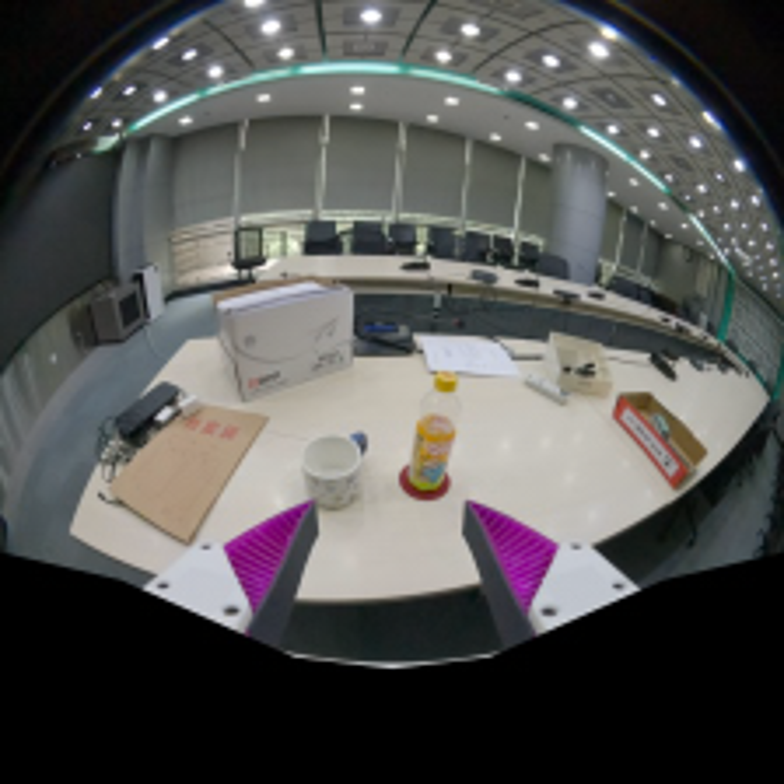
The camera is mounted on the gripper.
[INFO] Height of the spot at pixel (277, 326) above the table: 6.8 inches
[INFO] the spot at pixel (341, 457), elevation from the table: 1.7 inches
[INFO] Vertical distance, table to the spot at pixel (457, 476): 0.0 inches
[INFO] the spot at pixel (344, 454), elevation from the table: 2.0 inches
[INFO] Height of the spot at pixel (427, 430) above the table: 5.4 inches
